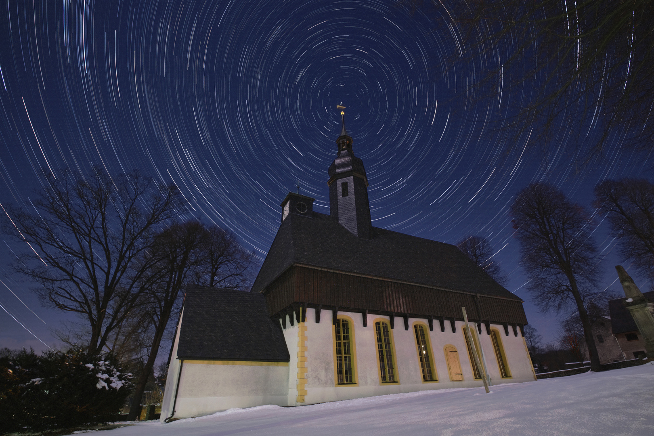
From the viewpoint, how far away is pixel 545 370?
4147 centimetres

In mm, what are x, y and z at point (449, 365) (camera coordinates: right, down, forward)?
(7070, 8463, 18125)

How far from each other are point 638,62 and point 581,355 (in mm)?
59745

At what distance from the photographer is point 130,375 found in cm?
1153

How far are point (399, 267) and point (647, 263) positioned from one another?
17089mm

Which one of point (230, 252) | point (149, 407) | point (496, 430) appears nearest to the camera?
point (496, 430)

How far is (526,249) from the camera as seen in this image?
79.6 feet

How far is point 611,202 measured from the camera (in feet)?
76.1

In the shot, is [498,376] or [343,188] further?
[343,188]

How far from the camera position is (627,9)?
3592 mm

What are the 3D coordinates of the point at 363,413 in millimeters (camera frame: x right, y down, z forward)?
(819, 4425, 7145)

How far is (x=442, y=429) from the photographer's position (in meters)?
3.73

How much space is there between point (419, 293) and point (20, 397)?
1745 cm

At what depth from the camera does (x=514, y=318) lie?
21.9 m

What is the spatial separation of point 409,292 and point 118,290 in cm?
1706

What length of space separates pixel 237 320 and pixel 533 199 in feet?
77.5

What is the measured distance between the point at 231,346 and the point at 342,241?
29.5ft

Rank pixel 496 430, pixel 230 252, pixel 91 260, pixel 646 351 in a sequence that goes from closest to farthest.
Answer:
pixel 496 430, pixel 646 351, pixel 91 260, pixel 230 252

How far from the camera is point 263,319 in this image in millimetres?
16922

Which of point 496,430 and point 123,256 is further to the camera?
point 123,256

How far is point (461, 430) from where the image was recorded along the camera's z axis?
11.6 ft

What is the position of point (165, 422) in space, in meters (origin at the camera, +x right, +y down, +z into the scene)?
(-6.24, 7.89, 12.16)
